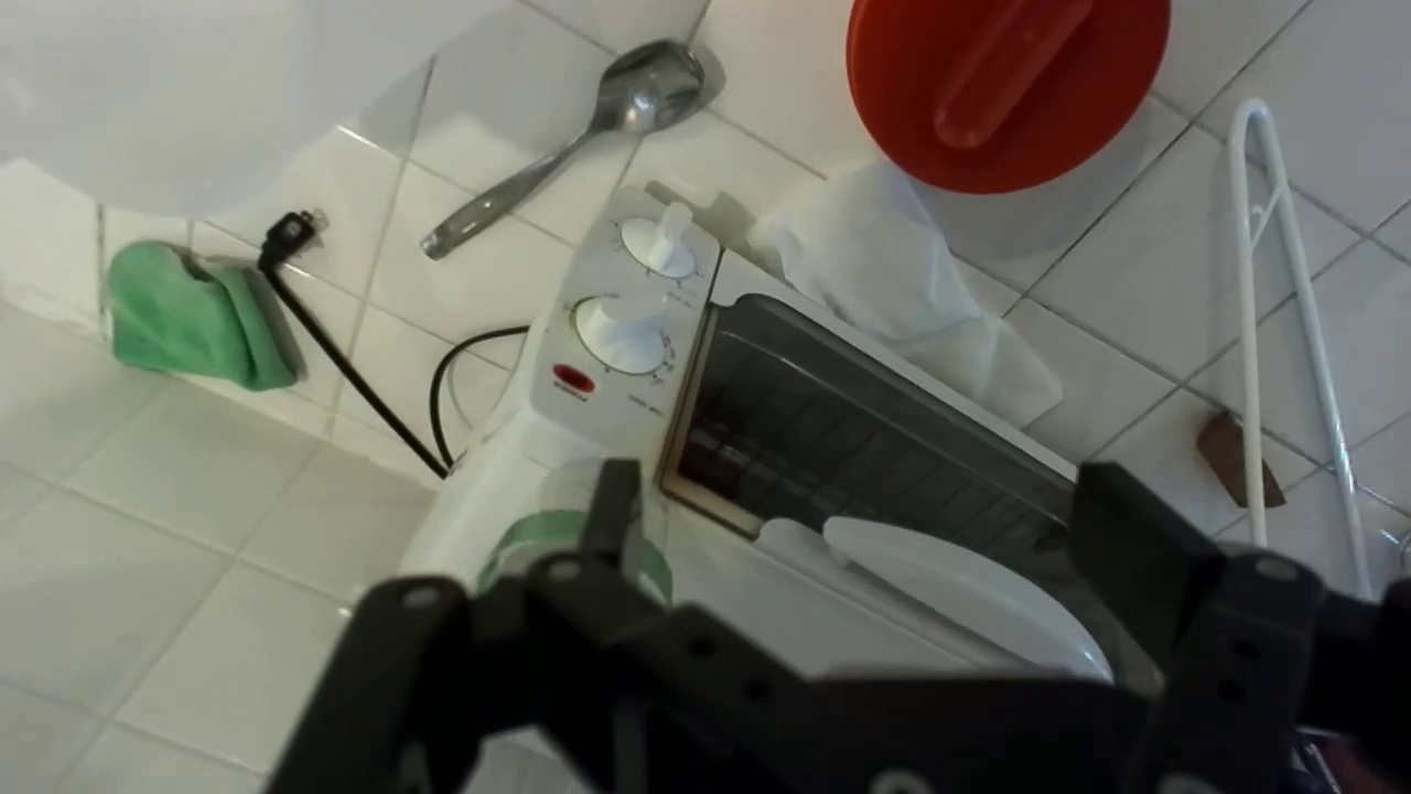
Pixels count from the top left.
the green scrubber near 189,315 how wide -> Approximately 0.113 m
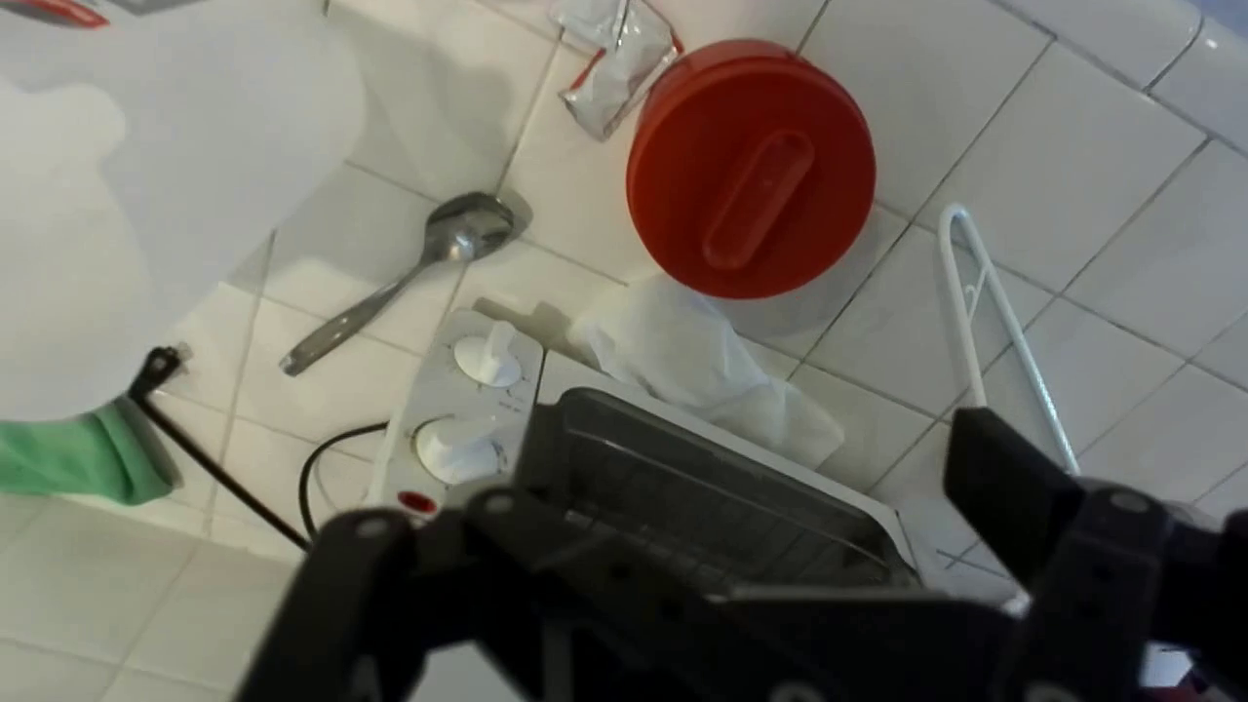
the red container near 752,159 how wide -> Approximately 0.121 m
